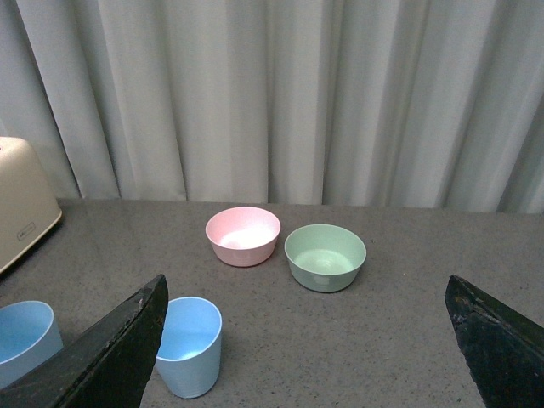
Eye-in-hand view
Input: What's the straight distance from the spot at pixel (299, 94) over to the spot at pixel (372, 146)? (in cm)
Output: Around 17.1 cm.
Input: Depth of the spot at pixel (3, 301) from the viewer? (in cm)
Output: Around 46.8 cm.
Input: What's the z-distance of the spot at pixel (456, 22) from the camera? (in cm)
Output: Around 53.7 cm.
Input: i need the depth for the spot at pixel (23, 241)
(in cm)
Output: Around 53.5 cm.
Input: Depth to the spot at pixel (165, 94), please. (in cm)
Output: Around 59.8 cm.
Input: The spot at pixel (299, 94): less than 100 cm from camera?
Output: Yes.
